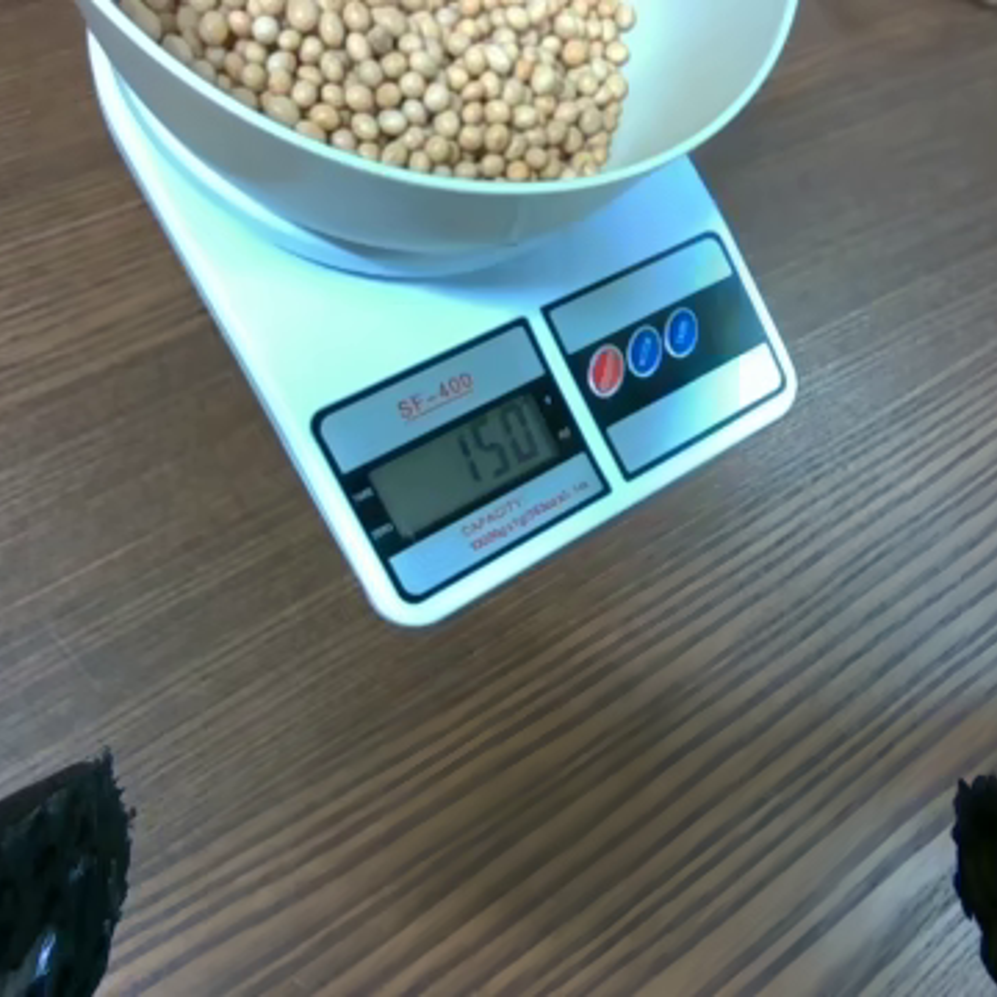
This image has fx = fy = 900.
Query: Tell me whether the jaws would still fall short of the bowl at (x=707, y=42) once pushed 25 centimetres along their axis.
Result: No
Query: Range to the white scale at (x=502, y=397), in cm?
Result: About 24.8 centimetres
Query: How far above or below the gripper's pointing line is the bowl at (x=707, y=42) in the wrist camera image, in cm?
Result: Up by 7.7 centimetres
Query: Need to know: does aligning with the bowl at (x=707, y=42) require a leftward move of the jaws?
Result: No
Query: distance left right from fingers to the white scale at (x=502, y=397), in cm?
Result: Left by 1.7 centimetres
